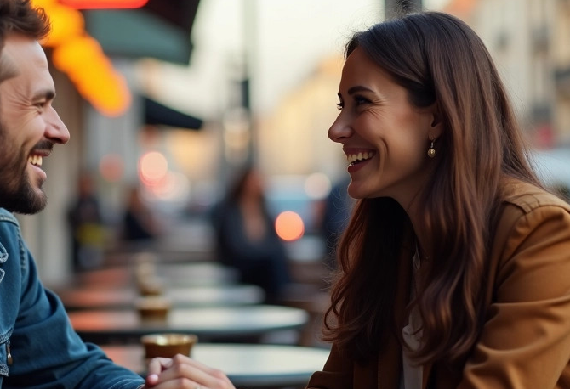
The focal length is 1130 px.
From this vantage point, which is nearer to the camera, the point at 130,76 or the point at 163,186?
the point at 130,76

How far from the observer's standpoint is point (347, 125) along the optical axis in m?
2.16

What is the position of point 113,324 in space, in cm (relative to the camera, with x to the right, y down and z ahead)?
(-64, 49, 422)

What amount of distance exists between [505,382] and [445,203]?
358mm

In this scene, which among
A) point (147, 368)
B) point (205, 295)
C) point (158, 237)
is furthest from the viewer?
point (158, 237)

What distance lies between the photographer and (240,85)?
19019 millimetres

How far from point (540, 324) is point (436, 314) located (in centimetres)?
17

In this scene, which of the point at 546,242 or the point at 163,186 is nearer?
the point at 546,242

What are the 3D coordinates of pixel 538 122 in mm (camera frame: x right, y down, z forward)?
(12148, -3461, 55592)

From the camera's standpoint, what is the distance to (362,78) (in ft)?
7.00

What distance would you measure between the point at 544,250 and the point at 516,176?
25cm

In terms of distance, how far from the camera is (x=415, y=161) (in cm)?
214

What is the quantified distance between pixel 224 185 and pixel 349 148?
2128cm

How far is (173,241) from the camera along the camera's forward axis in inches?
974

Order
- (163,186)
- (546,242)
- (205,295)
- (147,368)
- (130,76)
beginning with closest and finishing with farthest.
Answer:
1. (546,242)
2. (147,368)
3. (205,295)
4. (130,76)
5. (163,186)

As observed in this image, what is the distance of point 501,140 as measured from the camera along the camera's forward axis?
2.12m

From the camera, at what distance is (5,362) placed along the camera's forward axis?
6.78 feet

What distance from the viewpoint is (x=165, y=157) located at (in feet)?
217

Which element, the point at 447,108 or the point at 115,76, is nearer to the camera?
the point at 447,108

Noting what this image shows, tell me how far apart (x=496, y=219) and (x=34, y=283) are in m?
0.89

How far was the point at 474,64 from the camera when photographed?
2.10 metres

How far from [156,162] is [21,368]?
162 feet

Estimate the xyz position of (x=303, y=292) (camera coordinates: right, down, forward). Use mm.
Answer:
(136, 740, 8601)
